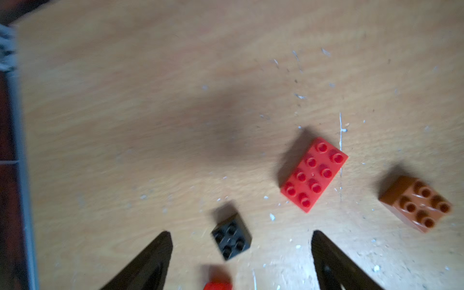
<question>Please say which way the orange-brown brick @ column 411, row 199 must be moved horizontally for it to be centred in this photo.</question>
<answer>left</answer>
<question>The long red studded plastic brick @ column 322, row 161: which way does the orange-brown brick @ column 411, row 199 have to move to get there, right or left?</question>
<answer>left</answer>
